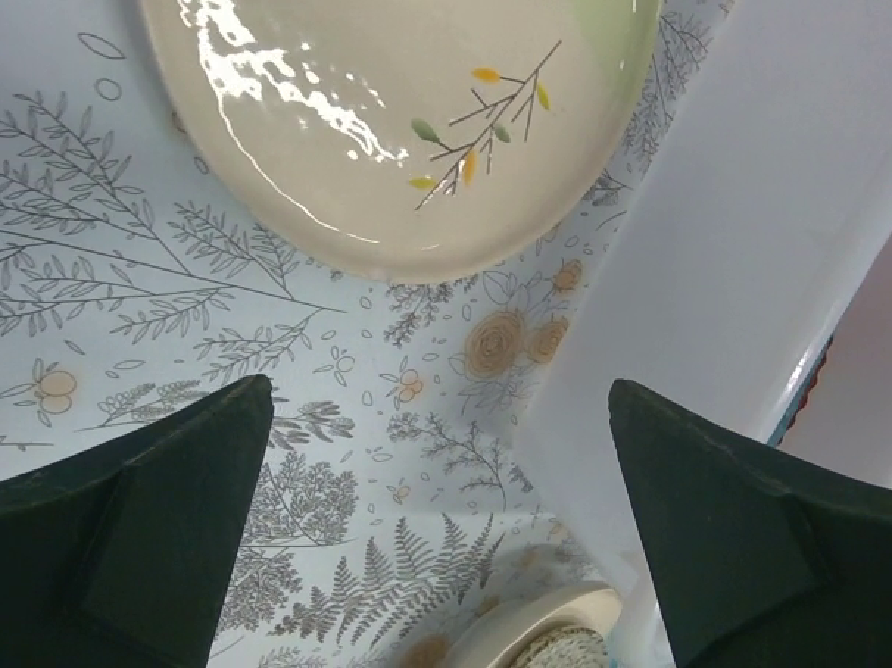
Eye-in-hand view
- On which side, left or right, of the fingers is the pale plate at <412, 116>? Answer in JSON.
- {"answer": "left"}
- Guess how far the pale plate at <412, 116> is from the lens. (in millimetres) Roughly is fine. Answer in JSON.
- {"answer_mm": 222}
